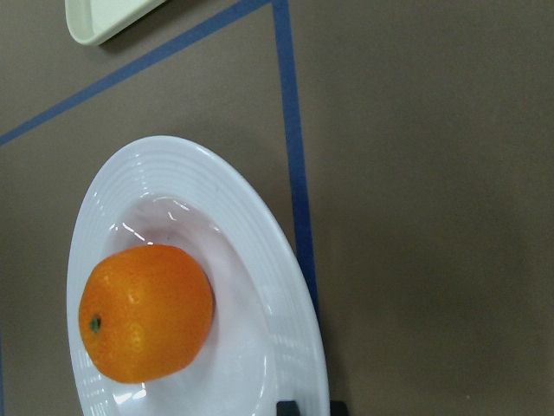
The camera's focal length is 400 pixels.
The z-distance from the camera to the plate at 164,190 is 201mm.
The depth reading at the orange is 185mm.
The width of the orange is 65mm.
